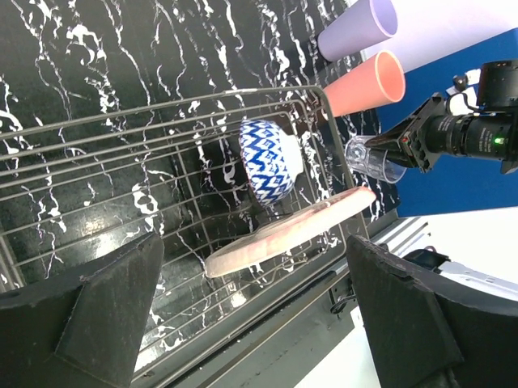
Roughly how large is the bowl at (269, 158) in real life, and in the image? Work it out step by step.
Real span ≈ 9.6 cm
Edge pixels: (260, 119), (284, 196)
Span in pixels = sqrt((284 - 260)^2 + (196 - 119)^2) = 81 px
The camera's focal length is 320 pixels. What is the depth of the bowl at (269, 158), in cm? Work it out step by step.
Depth = focal length * real span / span in pixels = 320 * 9.6 / 81 = 37.9 cm
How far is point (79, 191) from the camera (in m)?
0.34
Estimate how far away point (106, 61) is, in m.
0.37
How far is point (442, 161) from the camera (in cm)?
65.4
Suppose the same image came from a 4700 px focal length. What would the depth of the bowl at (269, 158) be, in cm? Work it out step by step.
Depth = focal length * real span / span in pixels = 4700 * 9.6 / 81 = 557.0 cm
